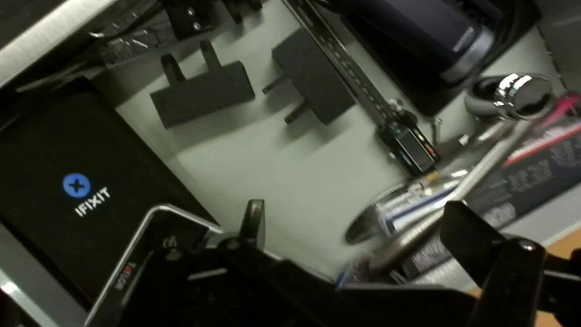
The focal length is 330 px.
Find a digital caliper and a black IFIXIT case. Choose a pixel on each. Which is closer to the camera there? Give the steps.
Digital caliper: at (411, 150), depth ≈ 30.2 cm
Black IFIXIT case: at (68, 150), depth ≈ 27.4 cm
Depths: 27.4 < 30.2
Answer: black IFIXIT case
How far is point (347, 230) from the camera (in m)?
0.335
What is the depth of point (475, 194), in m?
0.299
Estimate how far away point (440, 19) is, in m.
0.243
